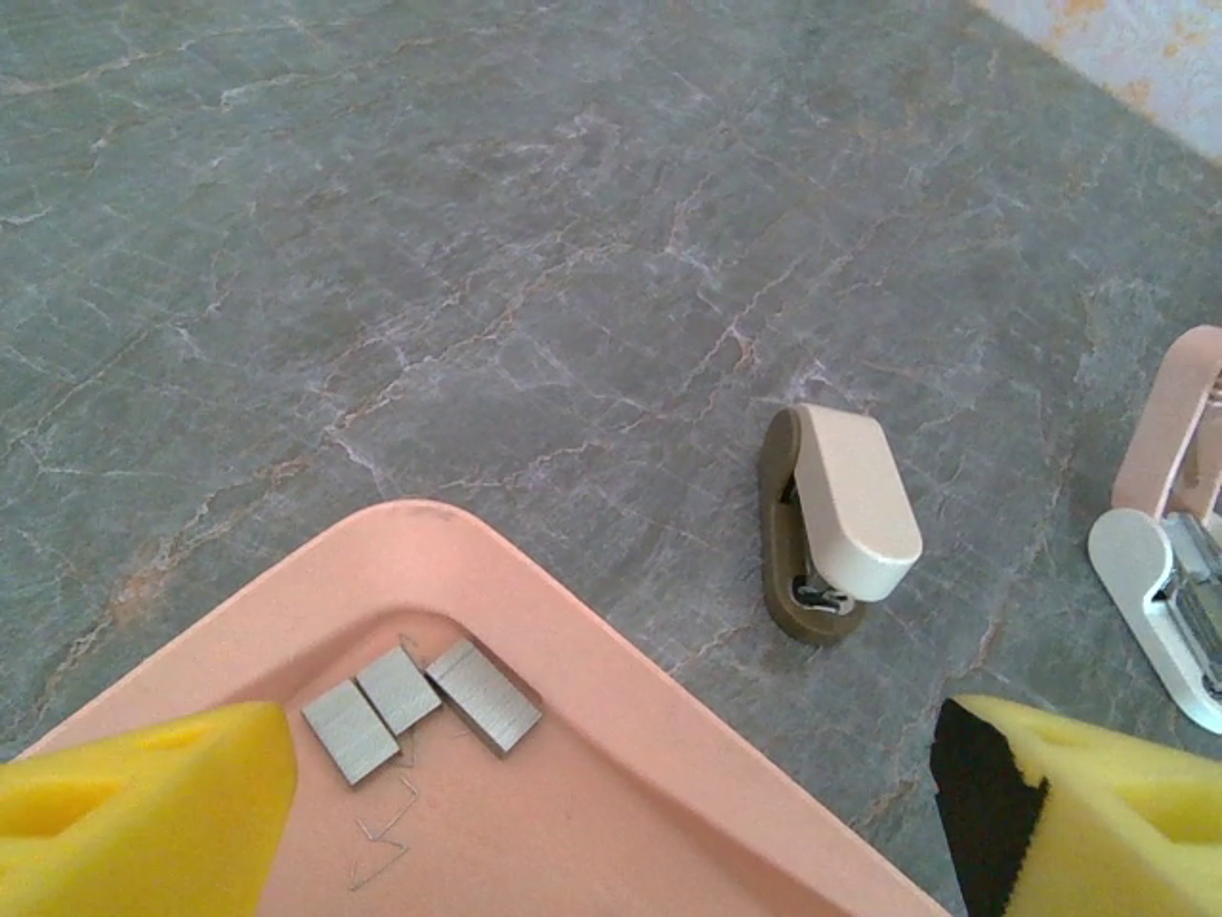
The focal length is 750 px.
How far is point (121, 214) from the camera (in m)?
0.244
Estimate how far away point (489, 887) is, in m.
0.154
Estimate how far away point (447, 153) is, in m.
0.295
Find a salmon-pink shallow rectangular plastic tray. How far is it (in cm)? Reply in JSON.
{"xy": [631, 807], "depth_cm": 16.8}
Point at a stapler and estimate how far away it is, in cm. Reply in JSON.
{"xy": [842, 535], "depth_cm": 17.5}
